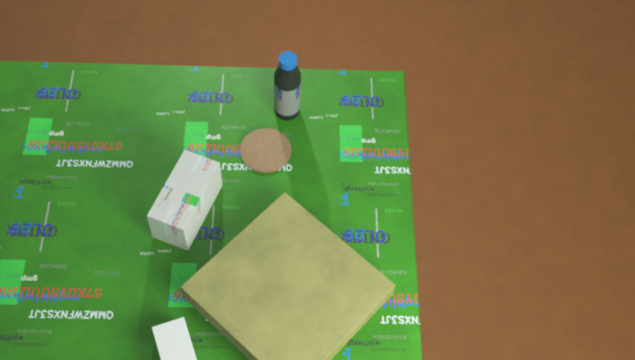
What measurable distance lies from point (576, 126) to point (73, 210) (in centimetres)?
167.2

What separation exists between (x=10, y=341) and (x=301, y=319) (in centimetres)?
44.4

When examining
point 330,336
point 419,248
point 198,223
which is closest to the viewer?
point 330,336

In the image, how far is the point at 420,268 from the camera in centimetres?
229.3

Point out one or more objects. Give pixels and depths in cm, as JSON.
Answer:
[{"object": "bottle", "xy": [287, 87], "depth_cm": 141.8}]

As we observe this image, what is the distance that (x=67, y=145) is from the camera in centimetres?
145.9

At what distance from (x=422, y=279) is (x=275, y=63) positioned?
833mm

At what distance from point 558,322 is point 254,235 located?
119.3cm

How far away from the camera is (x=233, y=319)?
50.01 inches

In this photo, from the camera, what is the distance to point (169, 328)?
1.263m

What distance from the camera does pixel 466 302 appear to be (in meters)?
2.249

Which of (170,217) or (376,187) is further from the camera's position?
(376,187)

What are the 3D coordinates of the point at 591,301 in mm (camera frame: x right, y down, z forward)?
(740, 326, 2266)

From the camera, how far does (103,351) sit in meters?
1.280

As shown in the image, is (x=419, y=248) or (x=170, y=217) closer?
(x=170, y=217)

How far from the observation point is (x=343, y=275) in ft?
4.309

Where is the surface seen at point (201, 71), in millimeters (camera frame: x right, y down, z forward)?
(-215, -200, 1551)

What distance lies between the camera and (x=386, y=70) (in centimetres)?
262.8
